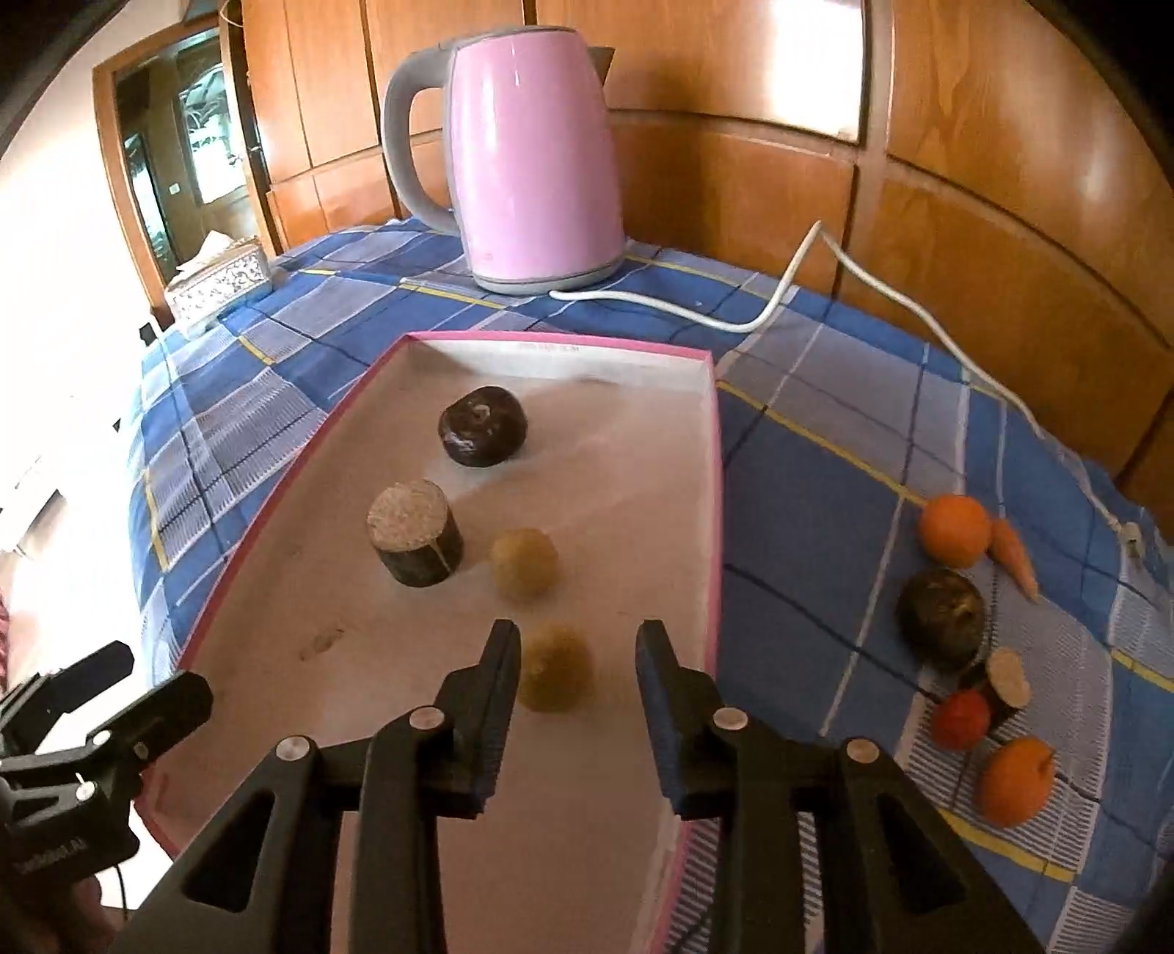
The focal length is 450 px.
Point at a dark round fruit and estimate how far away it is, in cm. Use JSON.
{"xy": [483, 426], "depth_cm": 19.7}
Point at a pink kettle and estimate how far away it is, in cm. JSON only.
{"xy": [533, 147], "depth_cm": 25.0}
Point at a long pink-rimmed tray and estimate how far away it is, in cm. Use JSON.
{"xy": [716, 470], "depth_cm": 16.9}
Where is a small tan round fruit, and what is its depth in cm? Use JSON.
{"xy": [556, 668], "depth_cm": 12.8}
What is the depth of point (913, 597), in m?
0.148
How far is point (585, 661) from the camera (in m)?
0.133
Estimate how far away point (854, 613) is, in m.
0.161
